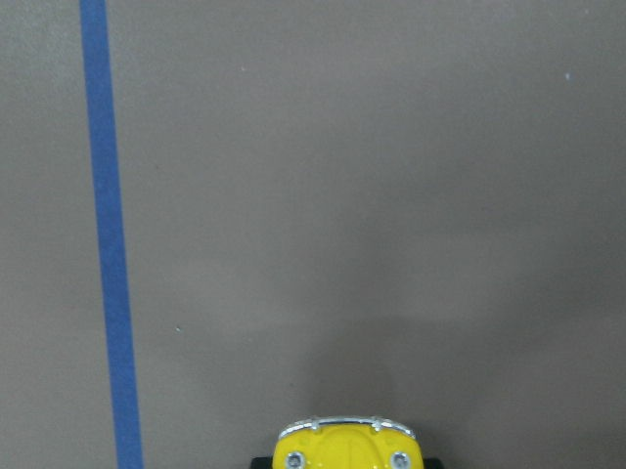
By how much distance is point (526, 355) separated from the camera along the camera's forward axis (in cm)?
17.3

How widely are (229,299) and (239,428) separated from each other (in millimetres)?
51

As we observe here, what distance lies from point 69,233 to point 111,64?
0.225 feet

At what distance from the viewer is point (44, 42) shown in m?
0.180

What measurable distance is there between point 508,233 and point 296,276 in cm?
8.2

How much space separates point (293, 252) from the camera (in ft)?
0.579

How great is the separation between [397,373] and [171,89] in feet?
0.464

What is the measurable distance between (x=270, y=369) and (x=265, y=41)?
0.420ft

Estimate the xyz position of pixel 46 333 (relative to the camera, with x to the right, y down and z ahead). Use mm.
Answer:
(-107, 39, 181)

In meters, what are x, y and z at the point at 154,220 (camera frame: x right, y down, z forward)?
(-0.063, -0.006, 0.179)

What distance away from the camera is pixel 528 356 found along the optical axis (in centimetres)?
17.3

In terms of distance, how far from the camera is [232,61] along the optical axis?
17.7cm

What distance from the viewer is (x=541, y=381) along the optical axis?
0.173 metres

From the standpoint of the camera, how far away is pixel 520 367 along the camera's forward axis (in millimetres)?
173

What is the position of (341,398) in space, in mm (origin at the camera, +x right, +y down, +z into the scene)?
(11, 63, 176)

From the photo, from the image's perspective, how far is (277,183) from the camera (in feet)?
0.579

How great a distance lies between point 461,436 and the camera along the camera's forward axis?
0.174 meters
